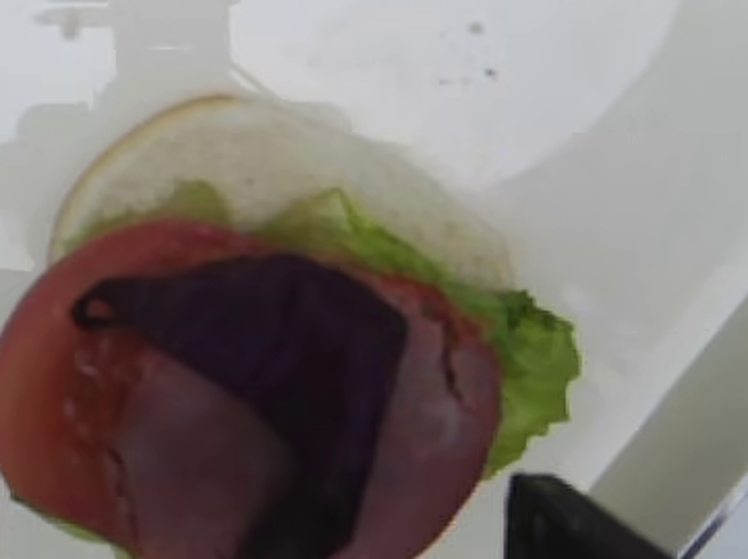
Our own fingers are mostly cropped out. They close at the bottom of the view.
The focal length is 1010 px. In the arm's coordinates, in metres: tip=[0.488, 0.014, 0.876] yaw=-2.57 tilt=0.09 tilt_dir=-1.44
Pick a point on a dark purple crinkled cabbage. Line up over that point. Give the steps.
Dark purple crinkled cabbage: at (297, 338)
Spot straight below the gripper: (237, 424)
Error right in the picture ≈ 0.008 m
Error up in the picture ≈ 0.015 m
Picture right, in the arm's axes = (cos(yaw), sin(yaw)) = (cos(-2.57), sin(-2.57)) = (-0.841, -0.541)
Picture up, in the arm's axes = (-sin(yaw), cos(yaw)) = (0.541, -0.841)
Move = error right · picture right + error up · picture up = 0.008 · (-0.841, -0.541) + 0.015 · (0.541, -0.841) = (0.001, -0.017) m
New position = tip + move = (0.488, 0.014) + (0.001, -0.017) = (0.489, -0.003) m
Length of the move = √(0.001² + (-0.017)²) = 0.017 m
Lined up before moving (within 0.02 m)? 0.017 < 0.02, so yes
